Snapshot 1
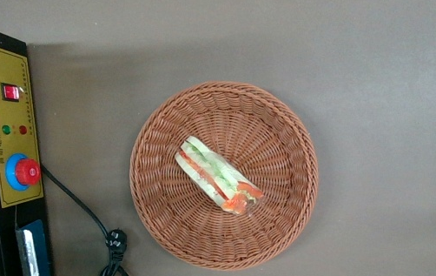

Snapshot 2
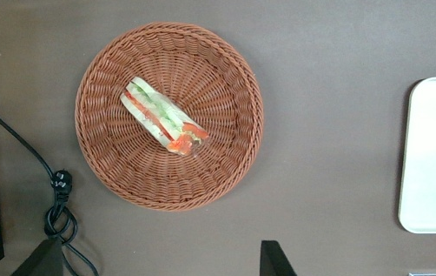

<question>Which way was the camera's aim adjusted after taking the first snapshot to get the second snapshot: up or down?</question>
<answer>down</answer>
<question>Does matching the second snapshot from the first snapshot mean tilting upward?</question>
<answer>no</answer>
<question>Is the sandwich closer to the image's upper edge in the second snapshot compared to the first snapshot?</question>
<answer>yes</answer>
